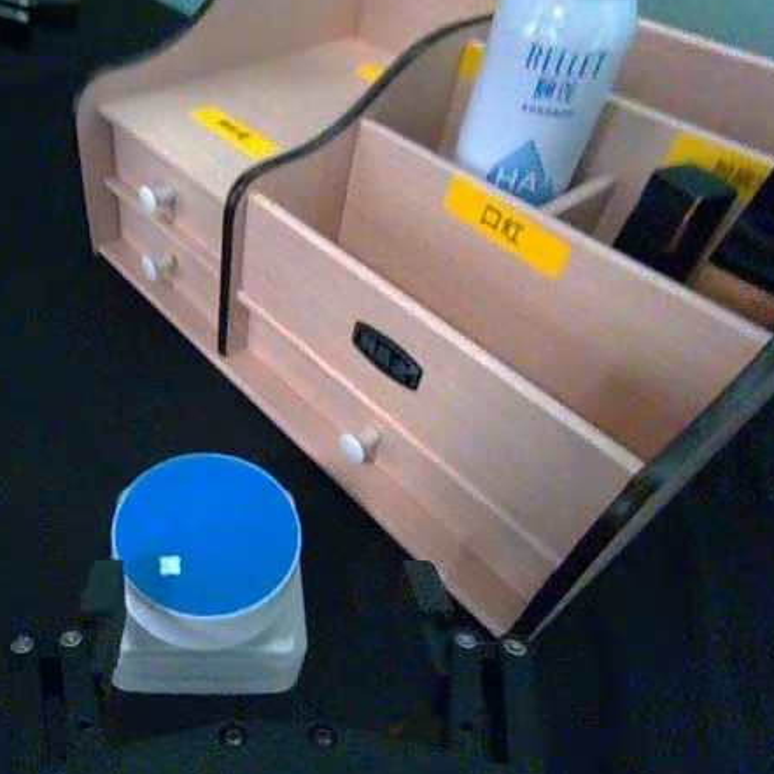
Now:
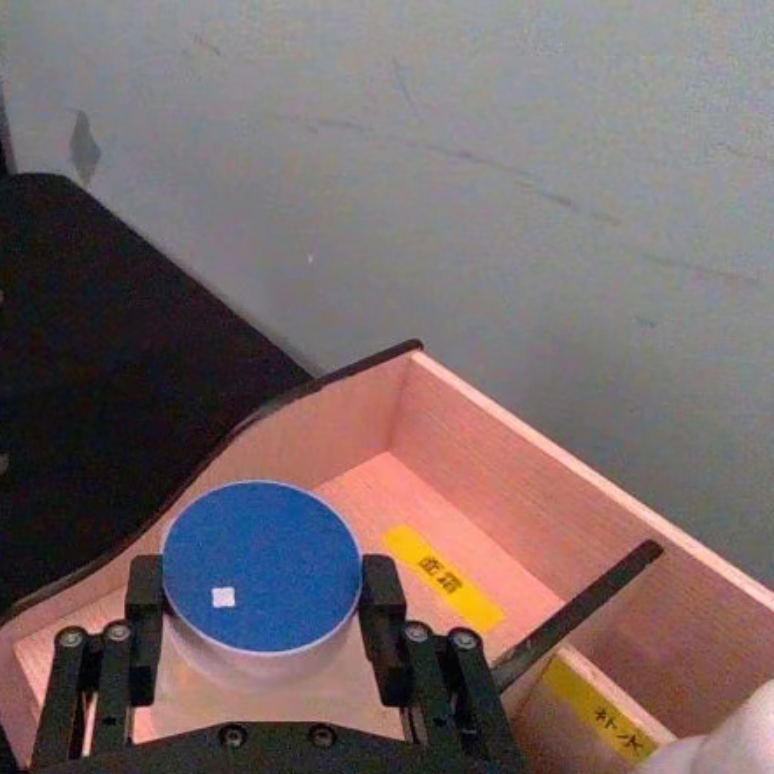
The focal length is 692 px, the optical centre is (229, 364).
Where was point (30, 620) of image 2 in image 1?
[108, 90]
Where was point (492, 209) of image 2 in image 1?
out of view
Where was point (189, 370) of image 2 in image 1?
hidden
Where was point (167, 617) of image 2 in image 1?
on the gripper
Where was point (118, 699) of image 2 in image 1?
on the gripper
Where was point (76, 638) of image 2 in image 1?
on the gripper
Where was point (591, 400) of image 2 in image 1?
hidden
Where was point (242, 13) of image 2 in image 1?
out of view
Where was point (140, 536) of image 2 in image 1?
[182, 36]
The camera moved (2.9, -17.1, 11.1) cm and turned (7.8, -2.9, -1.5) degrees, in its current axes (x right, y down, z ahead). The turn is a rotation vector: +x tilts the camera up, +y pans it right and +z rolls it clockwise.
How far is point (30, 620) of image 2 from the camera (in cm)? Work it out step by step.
In image 1: (108, 90)
Lens distortion: small
With the camera's turn undone = (108, 90) rotated by (-7.8, 2.9, 1.5) degrees = (154, 193)
Parallax in y = 193 − 620 = -427 px
Pixels from centre = 193 − 364 = -171 px
Depth = (focal length × move down − pixels from centre × move ahead) ÷ parallax = (692 × (-17.1) − (-171) × 11.1) ÷ (-427) = (-11833.2 − (-1898.1)) ÷ (-427) = -9935.1 ÷ (-427) = 23.3 cm
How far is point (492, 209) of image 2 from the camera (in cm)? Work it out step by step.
In image 1: out of view, so can't triangulate
Estimated depth ≈ 32.9 cm
